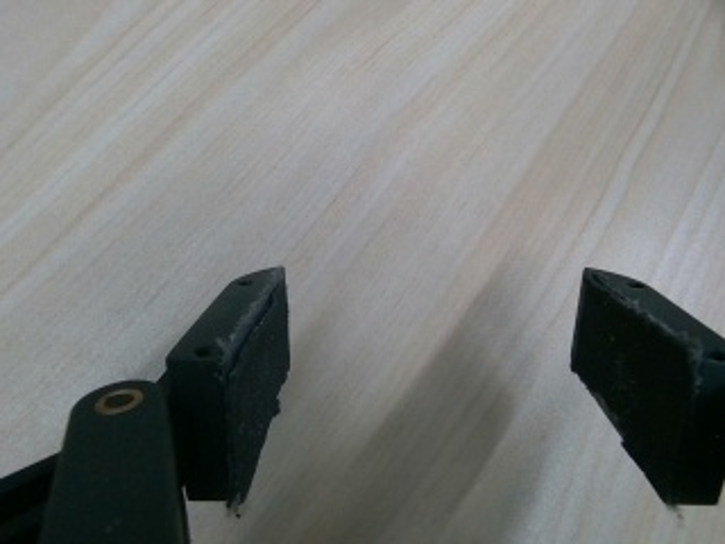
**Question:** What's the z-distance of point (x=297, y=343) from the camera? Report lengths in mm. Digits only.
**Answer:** 119

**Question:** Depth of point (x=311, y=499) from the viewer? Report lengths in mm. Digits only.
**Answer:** 108

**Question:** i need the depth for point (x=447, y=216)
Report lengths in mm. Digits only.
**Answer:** 133

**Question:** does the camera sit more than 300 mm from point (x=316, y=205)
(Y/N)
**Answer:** N

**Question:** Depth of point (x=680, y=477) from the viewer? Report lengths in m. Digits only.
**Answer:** 0.066

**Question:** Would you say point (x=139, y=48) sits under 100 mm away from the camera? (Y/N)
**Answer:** N

